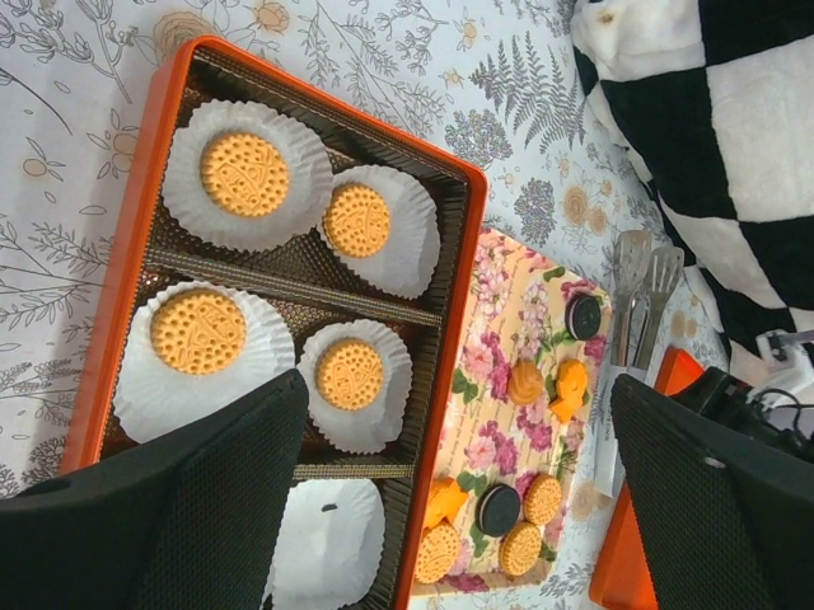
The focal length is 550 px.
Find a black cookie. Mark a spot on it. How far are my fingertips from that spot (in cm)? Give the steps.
Where the fingertips would meet: pixel (460, 379), depth ≈ 14.9 cm
Black cookie: pixel (500, 501), depth ≈ 47.6 cm
Forward = object depth − fingertip depth = 47.6 − 14.9 = 32.7 cm
Right of the fingertips ≈ 3.0 cm
Down from the fingertips ≈ 14.8 cm
Straight-line distance = √(forward² + right² + down²) = √(32.7² + 3.0² + 14.8²) = 36.0 cm
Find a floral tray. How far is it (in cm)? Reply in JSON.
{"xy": [504, 441], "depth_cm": 49.0}
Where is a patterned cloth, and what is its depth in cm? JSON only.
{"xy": [808, 113], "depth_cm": 43.1}
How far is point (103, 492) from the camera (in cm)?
6.9
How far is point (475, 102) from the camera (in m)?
0.445
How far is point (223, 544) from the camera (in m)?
0.097
